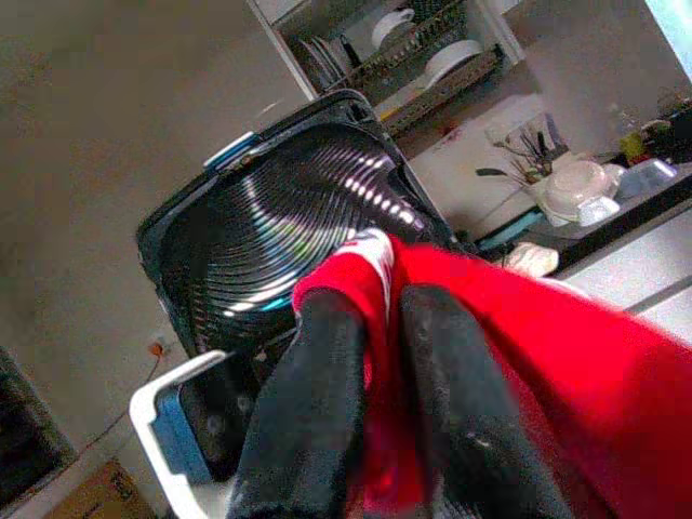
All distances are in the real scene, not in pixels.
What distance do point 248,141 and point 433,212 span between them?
13.22 inches

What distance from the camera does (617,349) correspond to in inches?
3.16

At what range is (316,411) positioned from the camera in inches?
2.33

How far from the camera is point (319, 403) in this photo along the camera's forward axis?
0.197 feet

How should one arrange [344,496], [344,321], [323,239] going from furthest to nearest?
1. [323,239]
2. [344,321]
3. [344,496]

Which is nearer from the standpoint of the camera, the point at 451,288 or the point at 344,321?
the point at 344,321

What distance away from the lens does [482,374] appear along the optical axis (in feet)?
0.210

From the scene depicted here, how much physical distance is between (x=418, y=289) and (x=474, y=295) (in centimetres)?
1.6

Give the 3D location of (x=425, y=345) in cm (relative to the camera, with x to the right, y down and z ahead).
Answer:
(1.3, 1.5, 7.2)

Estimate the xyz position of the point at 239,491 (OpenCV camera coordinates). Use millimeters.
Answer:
(-14, 30, 56)

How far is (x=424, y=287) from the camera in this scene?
0.089 metres

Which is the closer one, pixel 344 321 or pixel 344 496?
pixel 344 496

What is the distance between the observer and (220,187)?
2.501ft

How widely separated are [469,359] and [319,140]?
0.705 meters

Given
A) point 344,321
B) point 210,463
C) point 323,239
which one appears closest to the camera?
point 344,321

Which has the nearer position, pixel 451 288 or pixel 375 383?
pixel 375 383

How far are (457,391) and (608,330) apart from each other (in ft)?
0.133

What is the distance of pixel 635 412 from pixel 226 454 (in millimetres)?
129

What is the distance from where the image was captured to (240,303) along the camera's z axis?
0.749 metres

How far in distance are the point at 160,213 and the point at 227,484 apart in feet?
2.360

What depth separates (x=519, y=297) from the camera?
93 mm

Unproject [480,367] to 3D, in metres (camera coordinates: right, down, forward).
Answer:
(0.020, 0.017, 0.065)

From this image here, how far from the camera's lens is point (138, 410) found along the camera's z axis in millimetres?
153
